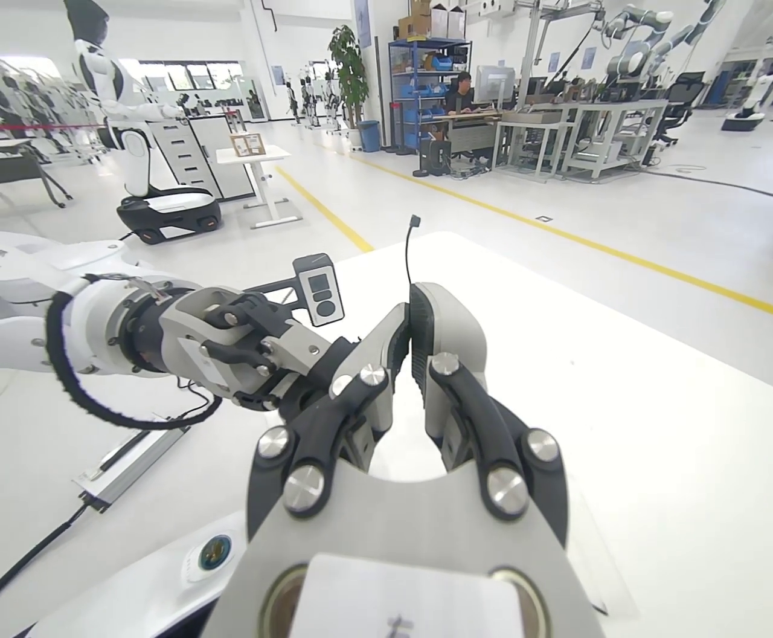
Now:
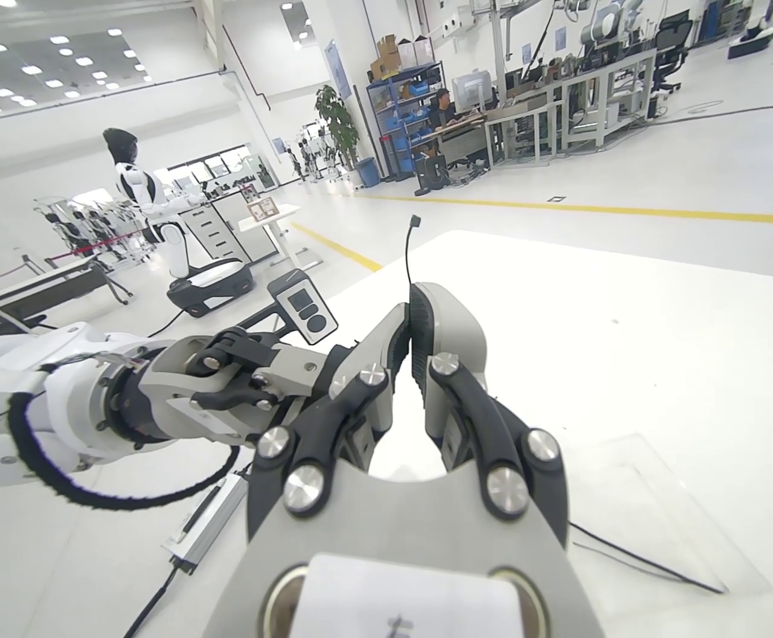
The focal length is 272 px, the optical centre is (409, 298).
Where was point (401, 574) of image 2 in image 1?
on the gripper
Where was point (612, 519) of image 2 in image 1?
hidden
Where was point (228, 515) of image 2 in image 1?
[152, 462]
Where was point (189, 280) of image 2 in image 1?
[147, 201]
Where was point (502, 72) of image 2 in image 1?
[527, 75]
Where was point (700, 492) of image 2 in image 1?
[605, 527]
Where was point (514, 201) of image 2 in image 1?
[505, 209]
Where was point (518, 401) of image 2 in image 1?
hidden
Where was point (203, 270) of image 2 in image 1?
[164, 194]
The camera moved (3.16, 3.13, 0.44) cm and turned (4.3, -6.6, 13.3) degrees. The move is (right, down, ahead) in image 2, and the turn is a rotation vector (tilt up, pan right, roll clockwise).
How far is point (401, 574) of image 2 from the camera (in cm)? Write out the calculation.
Match in image 1: it moves with the camera, so can't triangulate
Depth by eye ≈ 4.8 cm
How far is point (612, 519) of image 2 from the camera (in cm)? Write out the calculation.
Match in image 1: hidden, so can't triangulate
Depth by eye ≈ 21.5 cm
